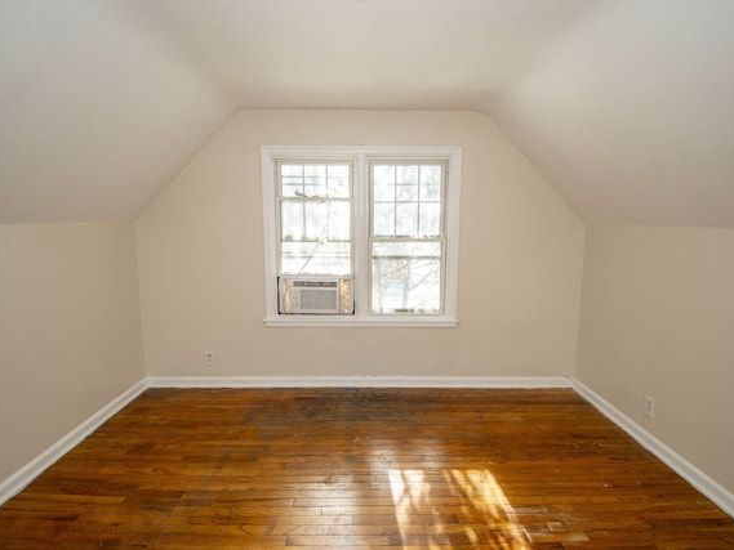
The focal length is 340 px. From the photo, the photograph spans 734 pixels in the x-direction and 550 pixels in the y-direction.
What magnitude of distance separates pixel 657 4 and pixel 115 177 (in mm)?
2937

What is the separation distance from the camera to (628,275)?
8.42ft

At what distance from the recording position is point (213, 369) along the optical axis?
10.4 ft

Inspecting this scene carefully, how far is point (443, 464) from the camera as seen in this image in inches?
85.3

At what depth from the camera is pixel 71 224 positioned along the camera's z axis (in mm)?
2326

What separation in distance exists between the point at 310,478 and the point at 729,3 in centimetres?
273

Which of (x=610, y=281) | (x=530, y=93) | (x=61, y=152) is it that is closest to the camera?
(x=61, y=152)

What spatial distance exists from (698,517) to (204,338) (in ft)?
11.6

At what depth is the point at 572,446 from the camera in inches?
92.8

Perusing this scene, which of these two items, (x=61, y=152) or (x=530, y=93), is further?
(x=530, y=93)

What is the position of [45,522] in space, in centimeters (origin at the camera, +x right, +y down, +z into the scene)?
(-163, 126, 174)

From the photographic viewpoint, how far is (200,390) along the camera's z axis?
3121mm

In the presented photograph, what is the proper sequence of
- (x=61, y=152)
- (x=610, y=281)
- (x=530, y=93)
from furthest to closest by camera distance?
(x=610, y=281) → (x=530, y=93) → (x=61, y=152)

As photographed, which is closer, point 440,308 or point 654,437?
point 654,437

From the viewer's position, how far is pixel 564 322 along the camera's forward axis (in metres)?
3.16

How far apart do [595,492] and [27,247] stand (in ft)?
11.8

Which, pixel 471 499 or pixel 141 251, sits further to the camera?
pixel 141 251

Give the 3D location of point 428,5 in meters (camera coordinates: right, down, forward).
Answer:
(0.28, -1.22, 1.55)

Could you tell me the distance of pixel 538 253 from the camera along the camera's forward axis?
10.1 feet

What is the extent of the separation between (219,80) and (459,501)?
9.70 feet

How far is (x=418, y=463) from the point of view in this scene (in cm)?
218

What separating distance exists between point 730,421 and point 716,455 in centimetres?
22

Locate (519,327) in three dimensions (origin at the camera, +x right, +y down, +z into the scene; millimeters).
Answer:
(1401, 485, 3157)
